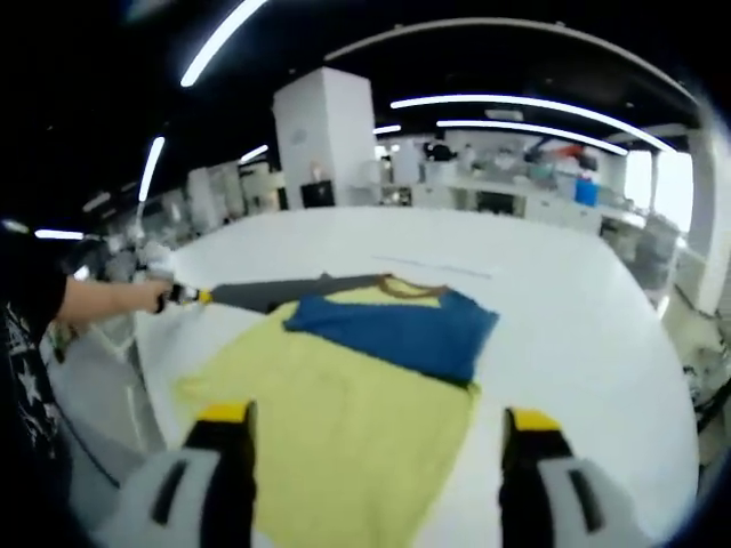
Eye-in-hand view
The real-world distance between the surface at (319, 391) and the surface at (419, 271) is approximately 0.3 m.
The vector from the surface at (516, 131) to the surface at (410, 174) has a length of 5.0 m.
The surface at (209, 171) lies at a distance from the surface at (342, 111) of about 4.0 m.
